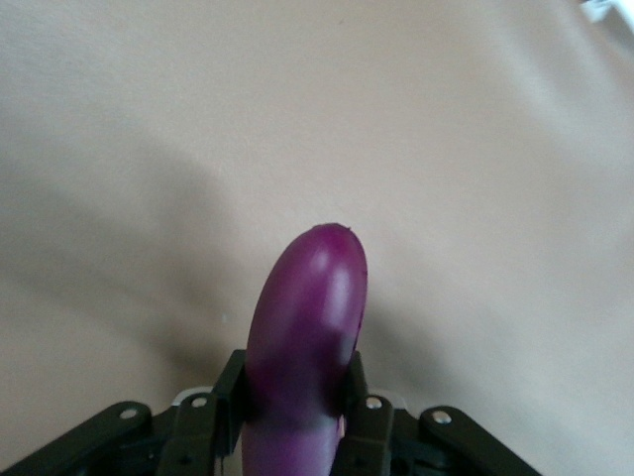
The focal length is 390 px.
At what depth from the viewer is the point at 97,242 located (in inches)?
7.95

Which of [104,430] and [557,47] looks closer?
[104,430]

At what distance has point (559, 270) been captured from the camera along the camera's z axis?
304 mm

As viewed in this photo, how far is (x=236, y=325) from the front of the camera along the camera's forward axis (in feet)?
0.760

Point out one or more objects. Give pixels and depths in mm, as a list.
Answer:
- eggplant (308,308): 119 mm

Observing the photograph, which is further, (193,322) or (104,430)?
(193,322)

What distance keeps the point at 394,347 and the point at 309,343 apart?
0.162 metres

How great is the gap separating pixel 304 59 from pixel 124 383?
21.2 cm

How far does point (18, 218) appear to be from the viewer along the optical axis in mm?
189

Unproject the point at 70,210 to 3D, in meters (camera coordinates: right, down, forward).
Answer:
(-0.128, -0.016, 0.196)

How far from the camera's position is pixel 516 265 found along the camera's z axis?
29.0 centimetres

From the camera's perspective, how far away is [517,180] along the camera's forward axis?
0.913 ft

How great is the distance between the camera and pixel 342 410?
14.0cm

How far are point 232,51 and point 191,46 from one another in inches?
0.83

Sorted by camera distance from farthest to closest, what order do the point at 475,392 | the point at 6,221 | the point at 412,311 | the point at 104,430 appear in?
the point at 475,392 > the point at 412,311 > the point at 6,221 > the point at 104,430

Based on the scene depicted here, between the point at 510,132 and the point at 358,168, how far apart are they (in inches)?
4.71

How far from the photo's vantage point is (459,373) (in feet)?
0.945

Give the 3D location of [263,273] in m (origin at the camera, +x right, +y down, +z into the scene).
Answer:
(-0.034, 0.019, 0.232)
